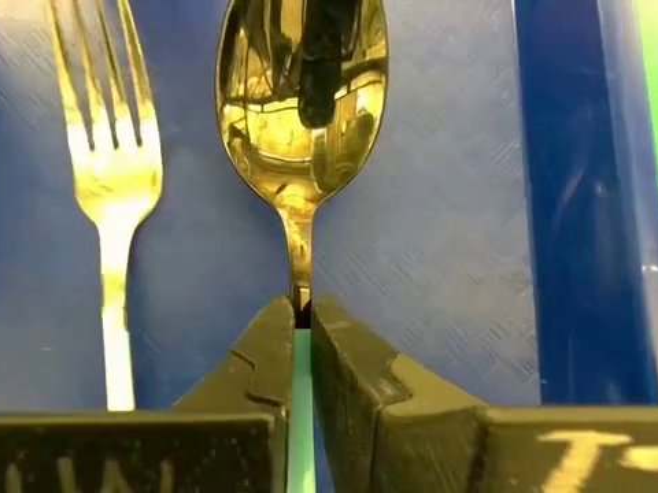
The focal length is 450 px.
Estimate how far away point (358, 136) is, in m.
0.107
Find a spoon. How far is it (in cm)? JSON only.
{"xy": [302, 96], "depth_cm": 10.5}
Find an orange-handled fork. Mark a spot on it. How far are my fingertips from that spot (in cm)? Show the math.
Where the fingertips would meet: at (310, 318), depth ≈ 10.9 cm
Orange-handled fork: at (113, 165), depth ≈ 13.5 cm
Ahead = object depth − fingertip depth = 13.5 − 10.9 = 2.6 cm
Right of the fingertips ≈ -5.8 cm
Down from the fingertips ≈ -4.2 cm
Straight-line distance = √(ahead² + right² + down²) = √(2.6² + (-5.8)² + (-4.2)²) = 7.6 cm
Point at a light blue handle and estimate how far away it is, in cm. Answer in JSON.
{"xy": [302, 411], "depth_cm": 9.8}
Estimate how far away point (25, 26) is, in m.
0.149
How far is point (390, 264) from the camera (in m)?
0.125
